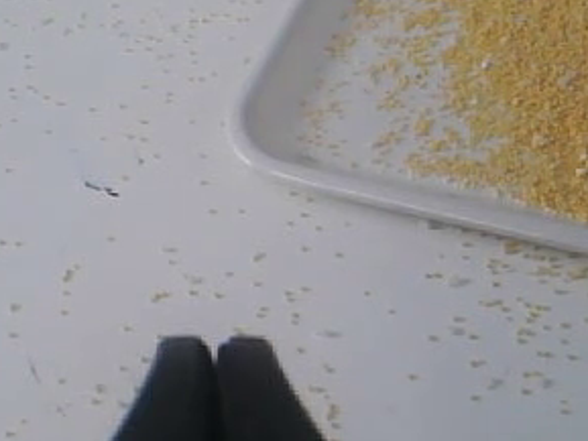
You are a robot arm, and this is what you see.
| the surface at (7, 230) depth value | 311 mm |
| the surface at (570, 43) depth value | 344 mm |
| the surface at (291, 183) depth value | 315 mm |
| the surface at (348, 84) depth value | 343 mm |
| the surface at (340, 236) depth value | 301 mm |
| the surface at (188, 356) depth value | 111 mm |
